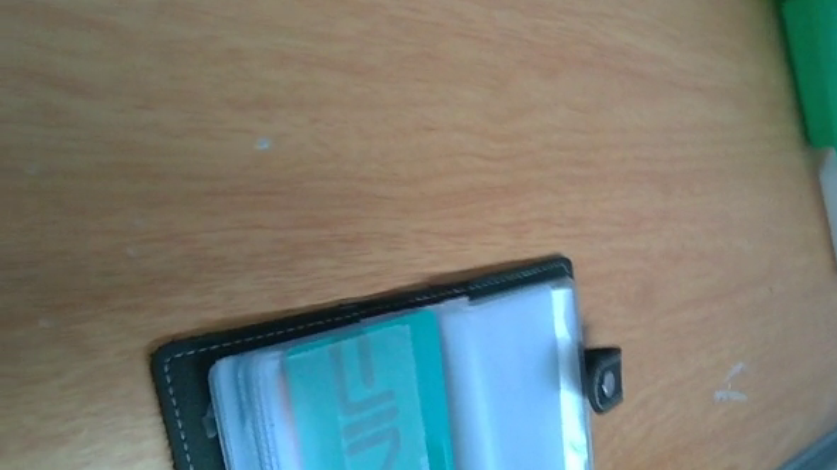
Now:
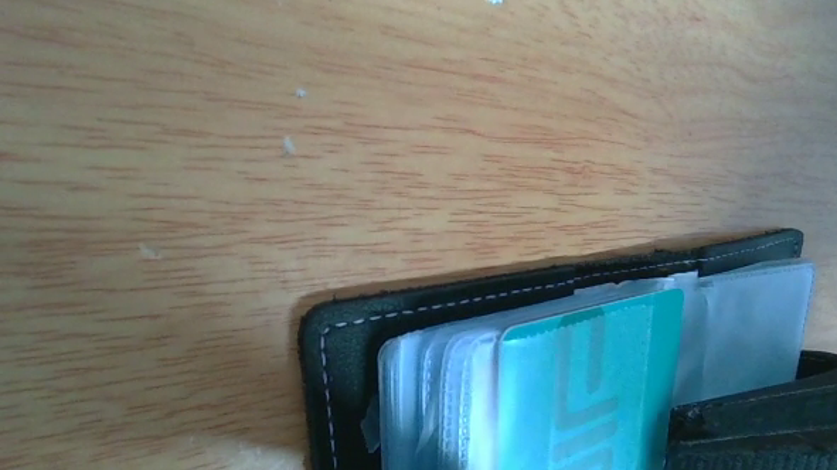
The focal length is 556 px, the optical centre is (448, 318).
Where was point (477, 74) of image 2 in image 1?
[258, 192]
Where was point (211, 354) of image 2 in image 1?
[92, 381]
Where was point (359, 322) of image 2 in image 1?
[191, 353]
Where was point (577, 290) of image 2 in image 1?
[362, 320]
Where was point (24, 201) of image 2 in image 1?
out of view
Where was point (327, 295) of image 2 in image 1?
[168, 338]
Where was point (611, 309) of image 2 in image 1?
[371, 330]
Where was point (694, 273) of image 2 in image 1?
[465, 299]
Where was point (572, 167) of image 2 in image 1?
[345, 238]
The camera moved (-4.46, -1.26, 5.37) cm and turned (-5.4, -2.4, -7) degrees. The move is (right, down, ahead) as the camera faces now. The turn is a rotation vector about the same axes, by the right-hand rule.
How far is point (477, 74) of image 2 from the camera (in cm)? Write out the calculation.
Same point in image 1: (258, 192)
Lens distortion: small
Corrected for the turn = (258, 192) rotated by (5.4, 2.4, 7) degrees = (299, 116)
Shift in x = 299 - 477 = -178 px
Pixels from centre = 299 - 448 = -149 px
Depth = (focal length * move right - pixels from centre * move ahead) / shift = (556 * (-4.46) - (-149) * 5.37) / (-178) = (-2479.76 - (-800.13)) / (-178) = -1679.63 / (-178) = 9.4 cm
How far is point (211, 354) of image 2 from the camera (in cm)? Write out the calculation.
Same point in image 1: (92, 381)
Lens distortion: small
Corrected for the turn = (92, 381) rotated by (5.4, 2.4, 7) degrees = (123, 286)
Shift in x = 123 - 211 = -88 px
Pixels from centre = 123 - 448 = -325 px
Depth = (focal length * move right - pixels from centre * move ahead) / shift = (556 * (-4.46) - (-325) * 5.37) / (-88) = (-2479.76 - (-1745.25)) / (-88) = -734.51 / (-88) = 8.3 cm
